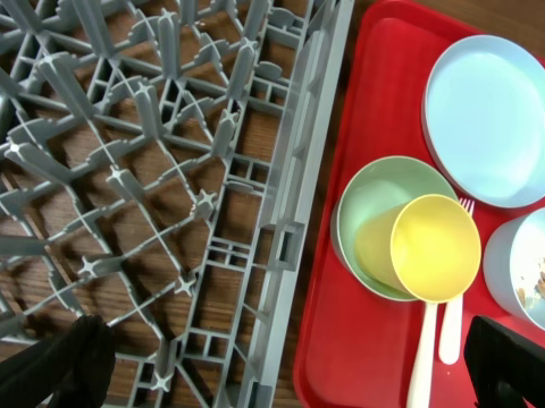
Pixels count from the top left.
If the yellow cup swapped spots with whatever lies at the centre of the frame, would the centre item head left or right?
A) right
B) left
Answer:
A) right
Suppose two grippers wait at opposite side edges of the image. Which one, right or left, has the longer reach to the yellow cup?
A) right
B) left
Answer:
B) left
